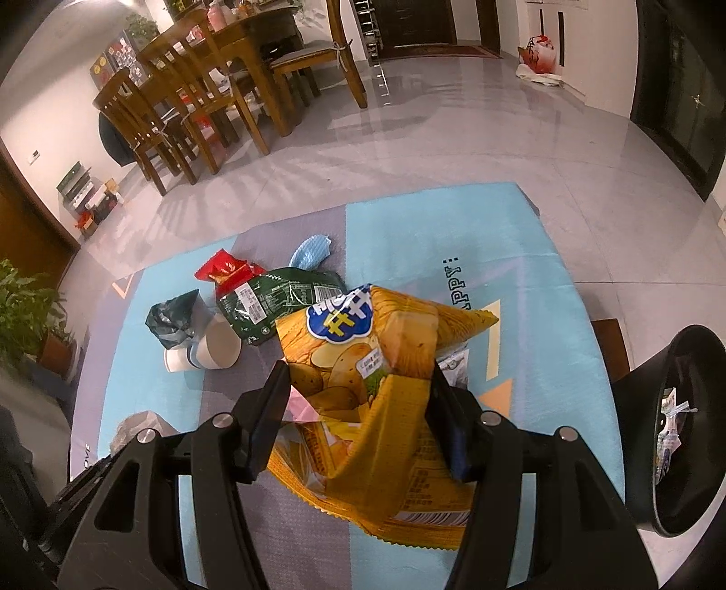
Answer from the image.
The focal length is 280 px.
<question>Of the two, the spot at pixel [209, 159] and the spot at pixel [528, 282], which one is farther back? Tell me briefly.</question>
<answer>The farther one is the spot at pixel [209, 159].</answer>
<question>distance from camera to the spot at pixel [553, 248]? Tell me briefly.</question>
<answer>It's roughly 0.25 m from the lens.</answer>
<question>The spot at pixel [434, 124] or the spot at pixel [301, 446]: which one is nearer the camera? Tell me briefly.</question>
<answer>The spot at pixel [301, 446] is in front.</answer>
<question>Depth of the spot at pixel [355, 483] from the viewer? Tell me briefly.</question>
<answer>The spot at pixel [355, 483] sits about 0.08 m away.</answer>
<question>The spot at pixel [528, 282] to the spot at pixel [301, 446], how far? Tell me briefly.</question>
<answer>The distance is about 0.25 m.</answer>
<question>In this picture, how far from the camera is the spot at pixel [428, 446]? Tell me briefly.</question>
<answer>Roughly 0.08 m.</answer>
